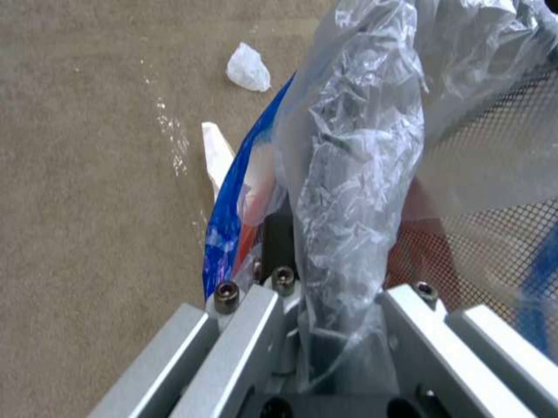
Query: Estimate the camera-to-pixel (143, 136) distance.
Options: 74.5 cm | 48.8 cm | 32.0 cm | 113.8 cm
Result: 48.8 cm
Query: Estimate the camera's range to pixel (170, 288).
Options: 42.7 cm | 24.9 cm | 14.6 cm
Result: 42.7 cm
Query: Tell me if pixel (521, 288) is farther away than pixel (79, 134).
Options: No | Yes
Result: No
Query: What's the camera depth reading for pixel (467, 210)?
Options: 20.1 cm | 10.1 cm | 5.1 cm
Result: 20.1 cm
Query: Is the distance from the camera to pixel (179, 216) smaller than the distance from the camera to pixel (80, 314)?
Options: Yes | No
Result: No
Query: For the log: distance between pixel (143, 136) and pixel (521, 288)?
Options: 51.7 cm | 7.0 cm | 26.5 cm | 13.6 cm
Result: 51.7 cm
